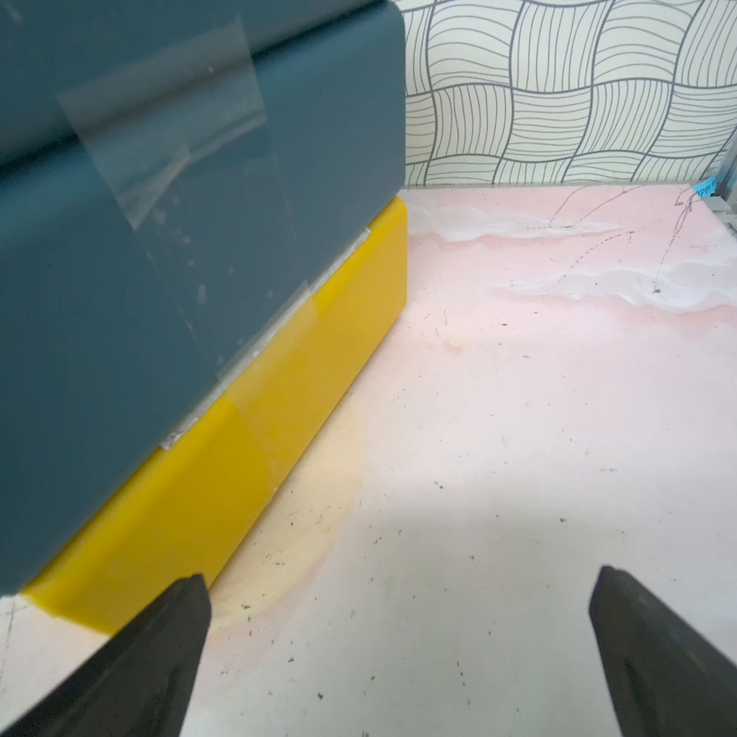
Q1. Is the yellow lowest drawer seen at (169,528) less than 200 millimeters from the gripper's fingertips? (Y/N)
A1. Y

